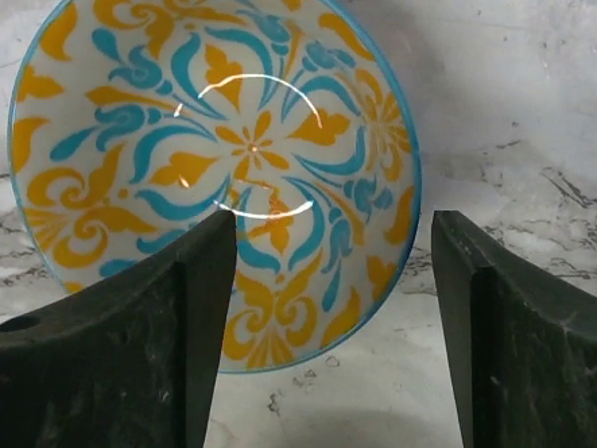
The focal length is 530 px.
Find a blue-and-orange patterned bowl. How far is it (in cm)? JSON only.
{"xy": [214, 157], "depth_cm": 19.3}
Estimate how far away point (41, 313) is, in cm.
7.8
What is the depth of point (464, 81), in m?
0.184
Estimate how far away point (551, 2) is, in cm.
17.4
